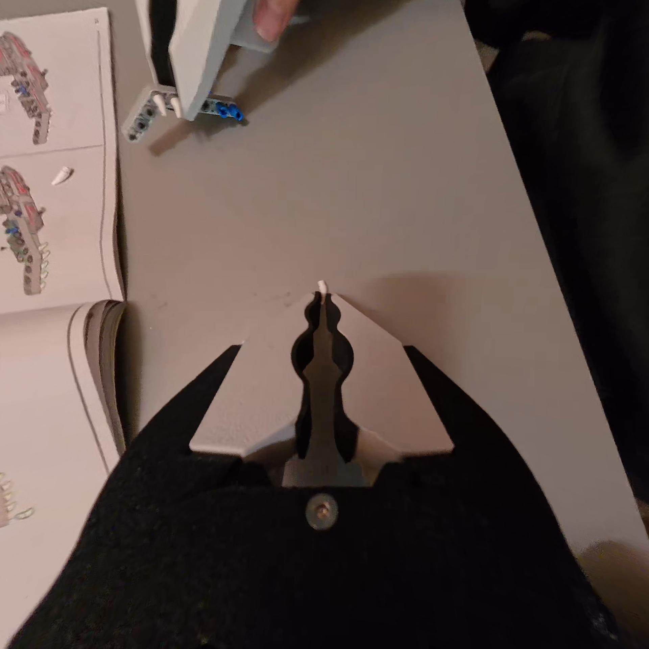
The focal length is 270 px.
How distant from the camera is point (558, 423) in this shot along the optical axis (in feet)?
0.48

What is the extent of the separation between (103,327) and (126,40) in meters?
0.19

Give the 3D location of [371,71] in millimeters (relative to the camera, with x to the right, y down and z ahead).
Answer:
(30, -162, 174)

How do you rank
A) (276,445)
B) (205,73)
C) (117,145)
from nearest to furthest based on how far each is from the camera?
(276,445), (205,73), (117,145)

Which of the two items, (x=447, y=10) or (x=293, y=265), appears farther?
(x=447, y=10)

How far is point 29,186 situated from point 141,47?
0.11 metres

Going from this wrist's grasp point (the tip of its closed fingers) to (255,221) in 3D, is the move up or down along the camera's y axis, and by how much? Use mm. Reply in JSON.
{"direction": "up", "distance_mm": 46}

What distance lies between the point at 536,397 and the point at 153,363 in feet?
0.69

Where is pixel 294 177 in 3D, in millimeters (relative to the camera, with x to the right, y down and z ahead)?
(-18, -88, 164)

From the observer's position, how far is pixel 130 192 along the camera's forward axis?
0.529ft

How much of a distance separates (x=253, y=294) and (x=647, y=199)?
0.19m

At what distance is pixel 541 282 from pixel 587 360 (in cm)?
5.3

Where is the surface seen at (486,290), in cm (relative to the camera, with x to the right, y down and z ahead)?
(9.3, -2.0, 15.6)

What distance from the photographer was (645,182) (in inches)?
4.66

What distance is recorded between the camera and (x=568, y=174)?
143 millimetres

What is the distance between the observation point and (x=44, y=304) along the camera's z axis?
0.15 m

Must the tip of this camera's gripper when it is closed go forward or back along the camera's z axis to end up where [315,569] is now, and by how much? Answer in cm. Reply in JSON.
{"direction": "back", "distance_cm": 11.0}

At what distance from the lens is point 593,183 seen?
133mm

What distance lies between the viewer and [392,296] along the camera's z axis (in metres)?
0.15

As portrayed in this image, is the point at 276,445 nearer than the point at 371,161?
Yes

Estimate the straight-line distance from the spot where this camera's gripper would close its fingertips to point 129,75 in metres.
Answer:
0.19

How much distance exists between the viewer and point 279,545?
0.150 ft

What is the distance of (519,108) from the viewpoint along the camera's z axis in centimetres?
16.7

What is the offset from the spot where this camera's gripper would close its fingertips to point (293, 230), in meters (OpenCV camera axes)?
(-0.018, -0.041, 0.007)

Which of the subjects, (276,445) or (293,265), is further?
(293,265)

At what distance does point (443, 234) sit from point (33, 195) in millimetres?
239

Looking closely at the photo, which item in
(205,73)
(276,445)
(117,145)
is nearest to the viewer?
(276,445)
